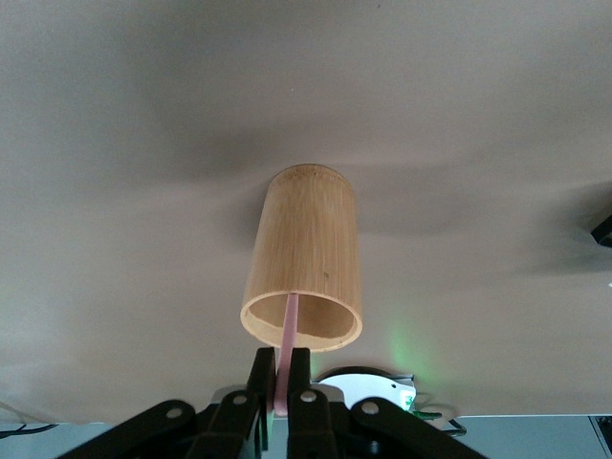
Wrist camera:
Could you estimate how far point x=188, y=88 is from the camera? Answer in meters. 0.264 m.
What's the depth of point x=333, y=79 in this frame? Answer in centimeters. 25.4 cm.
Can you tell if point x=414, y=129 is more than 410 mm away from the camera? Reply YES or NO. NO.
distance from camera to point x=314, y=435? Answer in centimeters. 9.3 cm.
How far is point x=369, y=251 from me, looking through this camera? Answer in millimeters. 381 mm.
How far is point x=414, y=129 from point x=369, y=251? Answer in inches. 5.6 in.
